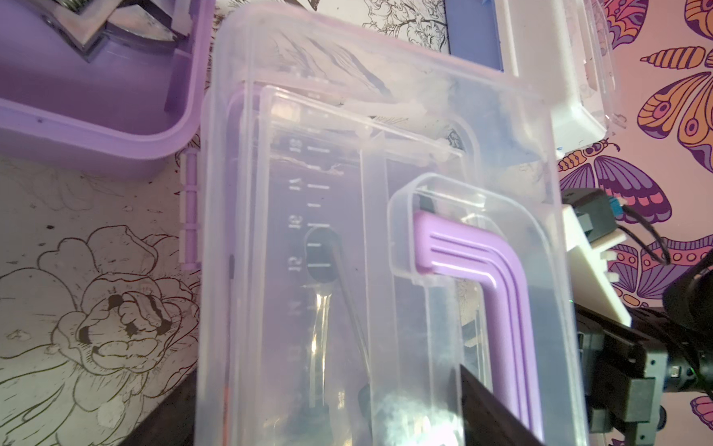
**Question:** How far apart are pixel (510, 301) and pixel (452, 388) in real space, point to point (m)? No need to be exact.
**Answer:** Looks like 0.03 metres.

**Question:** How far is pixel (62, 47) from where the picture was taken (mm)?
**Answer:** That's 133 millimetres.

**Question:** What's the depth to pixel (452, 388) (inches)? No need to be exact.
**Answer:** That's 3 inches.

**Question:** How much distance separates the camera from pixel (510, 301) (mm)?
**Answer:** The depth is 94 millimetres.

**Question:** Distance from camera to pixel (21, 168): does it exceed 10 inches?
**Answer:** No.

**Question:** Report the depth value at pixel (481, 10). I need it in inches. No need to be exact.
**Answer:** 15 inches from the camera.

